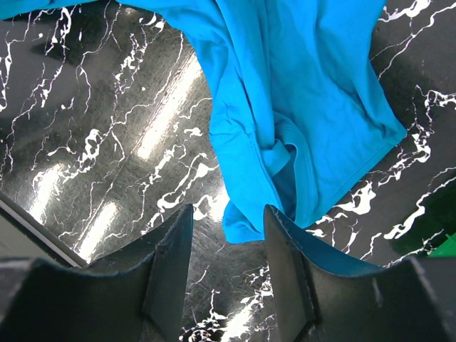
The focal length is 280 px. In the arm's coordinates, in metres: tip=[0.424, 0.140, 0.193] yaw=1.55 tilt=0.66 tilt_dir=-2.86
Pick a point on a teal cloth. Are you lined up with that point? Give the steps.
Teal cloth: pixel (303, 120)
Going straight down, the gripper lands at: (259, 161)
Gap right in the picture ≈ 0.040 m
Gap up in the picture ≈ 0.037 m
Picture right, in the arm's axes = (cos(yaw), sin(yaw)) = (cos(1.55), sin(1.55)) = (0.021, 1.000)
Picture up, in the arm's axes = (-sin(yaw), cos(yaw)) = (-1.000, 0.021)
Move = gap right * picture right + gap up * picture up = 0.040 * (0.021, 1.000) + 0.037 * (-1.000, 0.021) = (-0.036, 0.041) m
Target = tip + move = (0.424, 0.140) + (-0.036, 0.041) = (0.388, 0.181) m
Distance to move = sqrt((-0.036)^2 + 0.041^2) = 0.055 m
Lined up (within 0.02 m)? 0.055 >= 0.02, so no
